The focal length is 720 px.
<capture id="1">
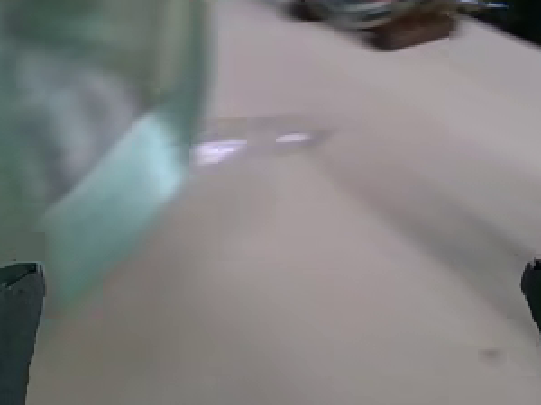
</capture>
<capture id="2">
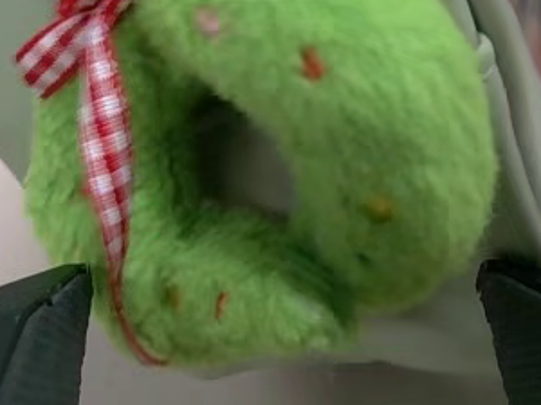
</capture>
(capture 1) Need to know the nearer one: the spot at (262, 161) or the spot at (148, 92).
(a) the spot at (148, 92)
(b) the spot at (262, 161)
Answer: (a)
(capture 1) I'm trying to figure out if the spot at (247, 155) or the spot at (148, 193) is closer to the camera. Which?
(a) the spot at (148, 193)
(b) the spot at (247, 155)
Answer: (a)
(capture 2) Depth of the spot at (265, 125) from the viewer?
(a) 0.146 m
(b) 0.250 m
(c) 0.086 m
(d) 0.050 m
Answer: (c)
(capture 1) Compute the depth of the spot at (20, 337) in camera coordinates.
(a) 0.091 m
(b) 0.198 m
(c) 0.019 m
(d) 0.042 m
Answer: (a)
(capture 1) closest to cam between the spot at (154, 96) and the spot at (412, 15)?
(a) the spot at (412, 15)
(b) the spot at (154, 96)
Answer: (b)
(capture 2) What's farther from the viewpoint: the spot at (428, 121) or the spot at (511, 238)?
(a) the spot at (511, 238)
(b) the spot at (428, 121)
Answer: (a)
